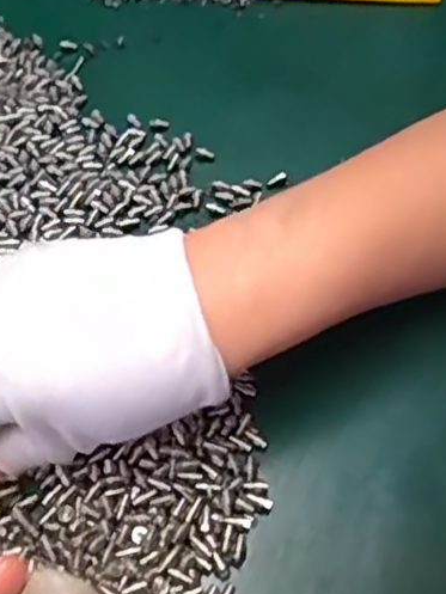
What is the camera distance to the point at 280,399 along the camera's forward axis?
315 millimetres

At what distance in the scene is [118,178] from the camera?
1.220 ft

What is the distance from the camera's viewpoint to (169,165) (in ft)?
1.249

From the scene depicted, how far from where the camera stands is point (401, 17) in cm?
47.0

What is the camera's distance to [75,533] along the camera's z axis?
10.78 inches

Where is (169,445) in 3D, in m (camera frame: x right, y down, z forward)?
(-0.022, 0.058, 0.295)

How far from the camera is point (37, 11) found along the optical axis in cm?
44.1

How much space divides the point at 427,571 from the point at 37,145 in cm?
26.7

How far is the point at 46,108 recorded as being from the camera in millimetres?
395

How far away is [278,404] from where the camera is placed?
0.313 metres

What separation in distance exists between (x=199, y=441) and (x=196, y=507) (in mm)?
28

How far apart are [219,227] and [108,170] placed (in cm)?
13.0

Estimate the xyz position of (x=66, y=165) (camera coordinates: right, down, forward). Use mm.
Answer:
(-80, -67, 375)

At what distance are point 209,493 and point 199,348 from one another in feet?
0.240

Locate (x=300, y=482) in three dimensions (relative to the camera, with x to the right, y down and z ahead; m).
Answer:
(0.030, 0.072, 0.297)

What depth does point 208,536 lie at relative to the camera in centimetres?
28.0

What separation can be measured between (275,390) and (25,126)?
0.193 metres
